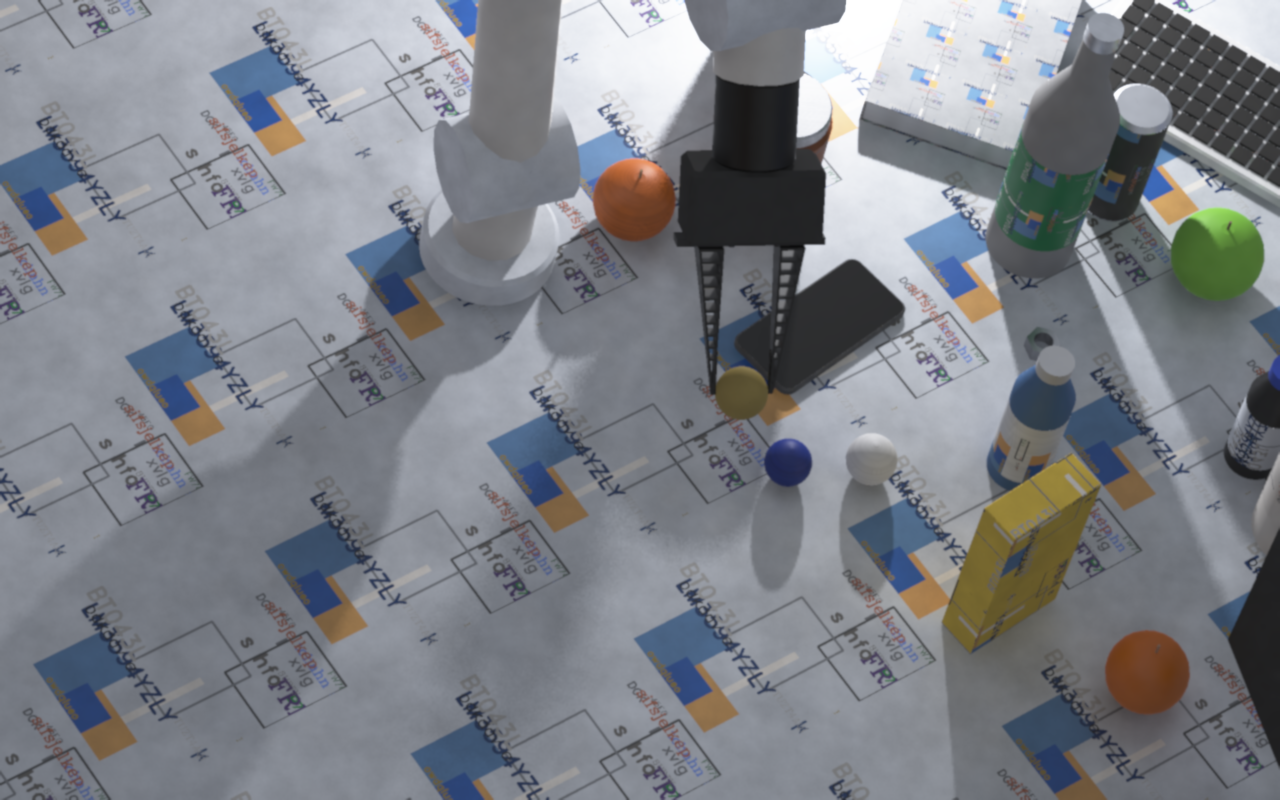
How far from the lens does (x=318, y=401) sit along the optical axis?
4.30m

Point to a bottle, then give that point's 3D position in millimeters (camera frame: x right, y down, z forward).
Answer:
(1033, 419), at (320, 16, 4262)

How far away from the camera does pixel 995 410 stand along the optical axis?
14.409 ft

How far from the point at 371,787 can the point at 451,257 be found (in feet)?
1.62

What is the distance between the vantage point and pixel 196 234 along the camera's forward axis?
4371 mm

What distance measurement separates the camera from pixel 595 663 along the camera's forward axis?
4.20m

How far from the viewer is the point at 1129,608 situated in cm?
430.1

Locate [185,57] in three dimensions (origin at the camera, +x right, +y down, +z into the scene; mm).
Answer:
(-388, -292, 4473)

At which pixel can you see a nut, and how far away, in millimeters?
(1039,337), 4433 millimeters

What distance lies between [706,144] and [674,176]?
47 mm

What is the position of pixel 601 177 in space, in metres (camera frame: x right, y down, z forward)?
(-0.032, -0.187, 4.408)

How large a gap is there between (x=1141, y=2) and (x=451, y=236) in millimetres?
696

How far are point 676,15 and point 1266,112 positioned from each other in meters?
0.52

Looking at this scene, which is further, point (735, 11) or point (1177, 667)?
point (1177, 667)

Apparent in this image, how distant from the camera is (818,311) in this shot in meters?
4.41

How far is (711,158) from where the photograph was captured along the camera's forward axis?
384.1 centimetres

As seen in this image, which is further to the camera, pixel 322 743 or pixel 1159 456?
pixel 1159 456

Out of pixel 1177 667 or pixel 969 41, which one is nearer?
pixel 1177 667

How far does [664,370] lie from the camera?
4.37 meters
